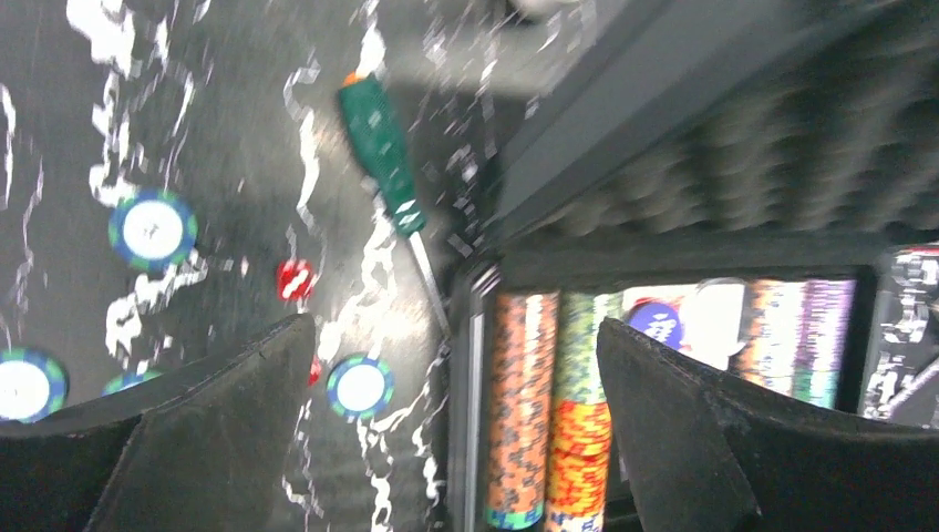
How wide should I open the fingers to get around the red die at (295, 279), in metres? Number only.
0.020

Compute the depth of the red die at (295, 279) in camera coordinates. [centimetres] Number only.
27.0

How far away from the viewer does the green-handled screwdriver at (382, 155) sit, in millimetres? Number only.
251

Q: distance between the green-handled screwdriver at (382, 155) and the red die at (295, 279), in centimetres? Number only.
8.6

